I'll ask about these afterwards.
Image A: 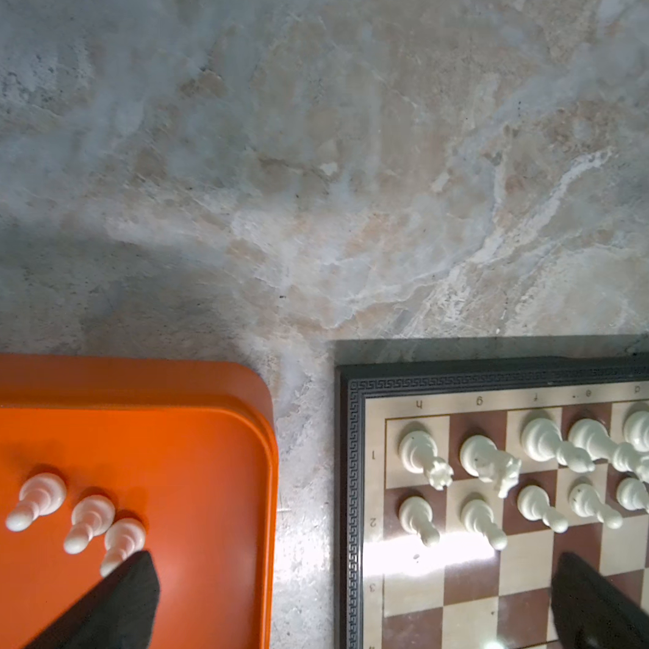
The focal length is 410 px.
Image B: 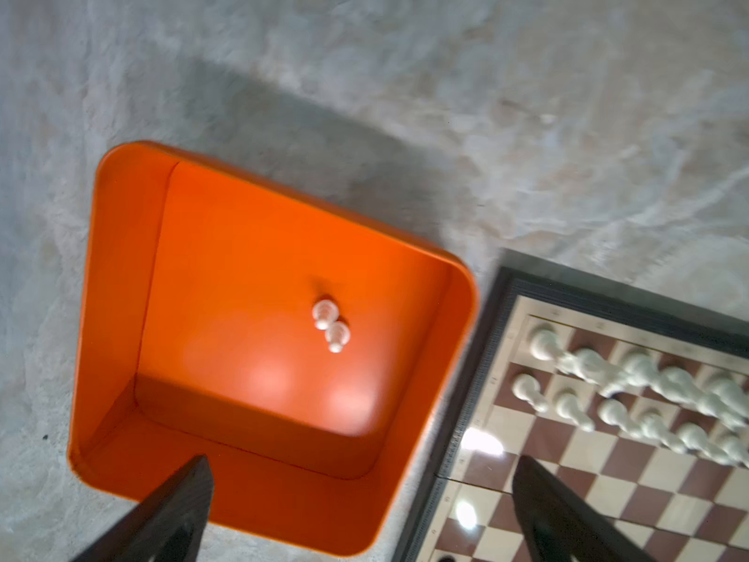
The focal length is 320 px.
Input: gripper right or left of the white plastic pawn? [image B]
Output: left
